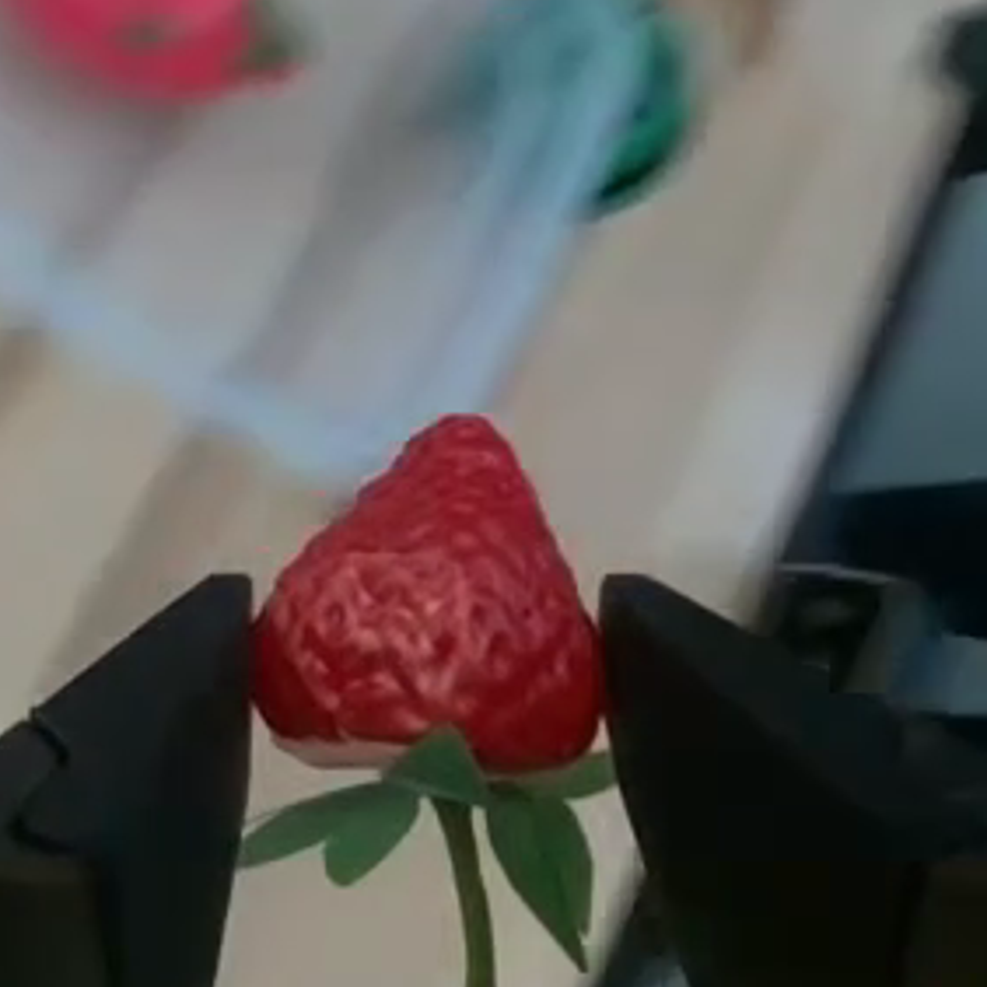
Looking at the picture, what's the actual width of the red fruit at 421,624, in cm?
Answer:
Approximately 3 cm.
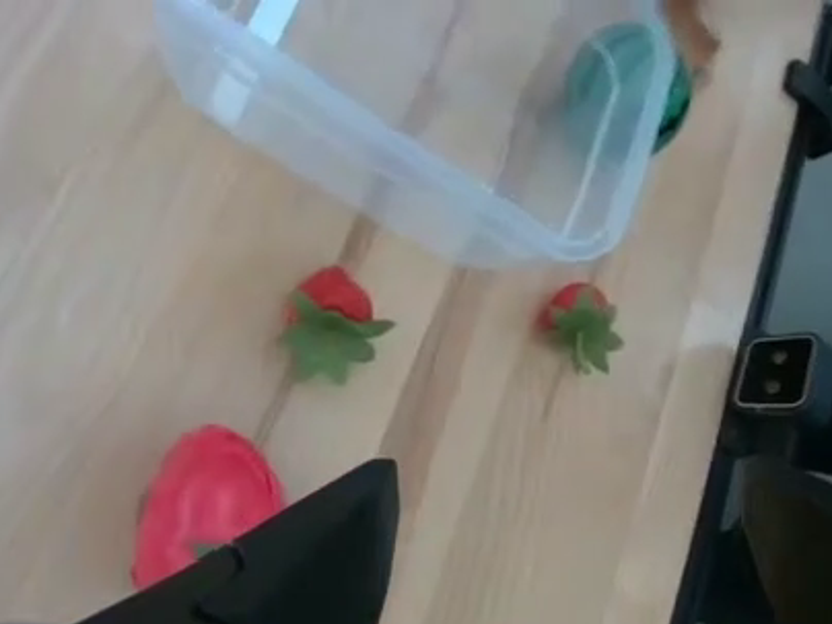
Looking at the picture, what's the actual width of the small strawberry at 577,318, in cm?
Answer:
Approximately 4 cm.
